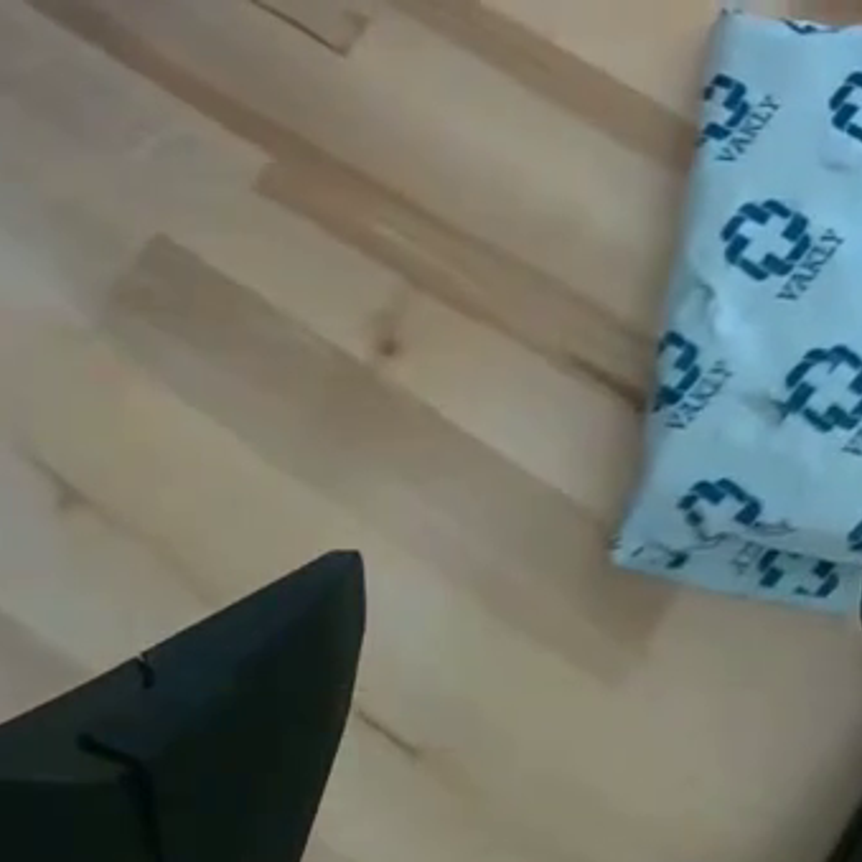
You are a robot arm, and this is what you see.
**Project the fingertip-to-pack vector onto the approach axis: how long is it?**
13.2 cm

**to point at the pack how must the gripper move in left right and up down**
right by 7.3 cm and up by 0.1 cm

